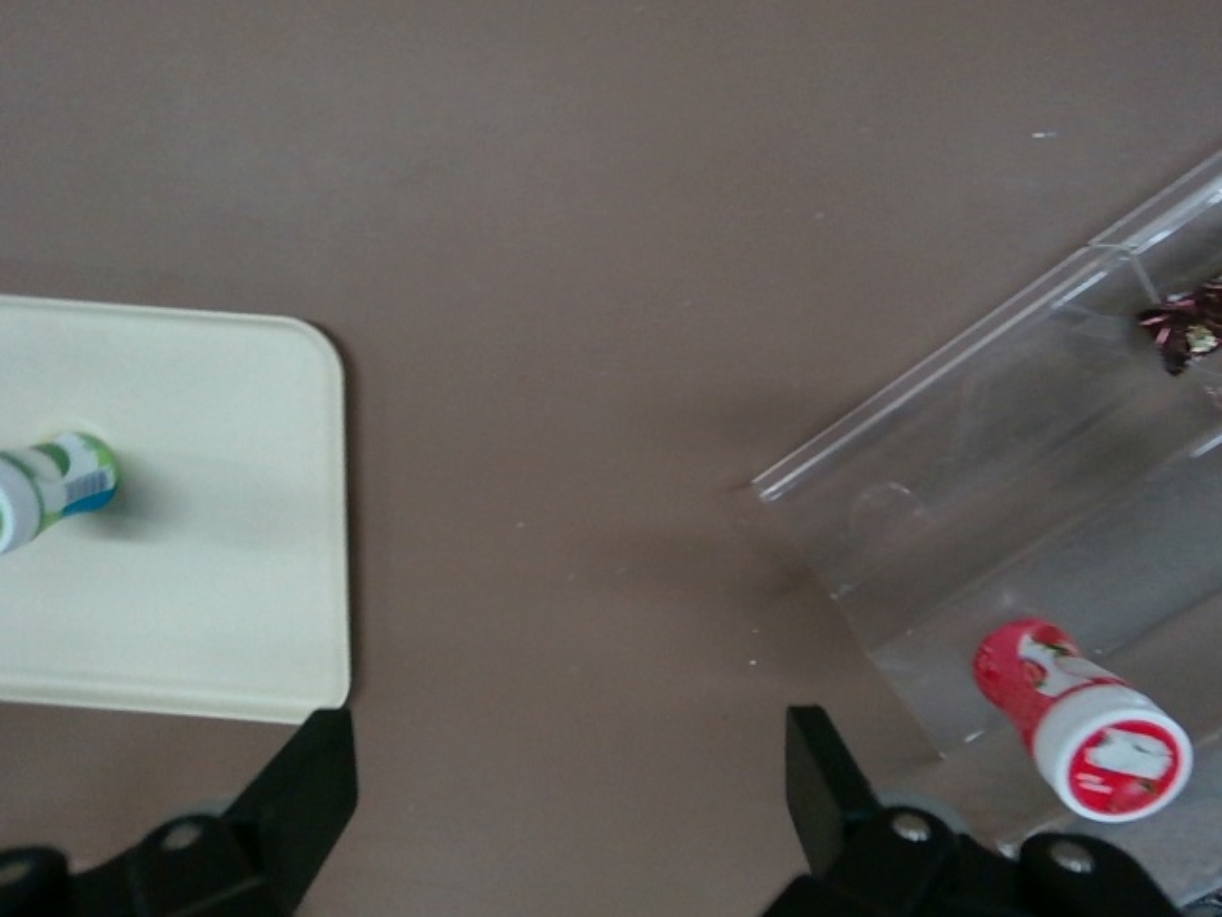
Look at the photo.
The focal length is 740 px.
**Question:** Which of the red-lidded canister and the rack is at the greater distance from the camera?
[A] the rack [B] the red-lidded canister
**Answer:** A

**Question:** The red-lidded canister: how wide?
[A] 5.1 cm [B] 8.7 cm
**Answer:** A

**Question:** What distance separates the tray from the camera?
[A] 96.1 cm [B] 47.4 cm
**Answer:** B

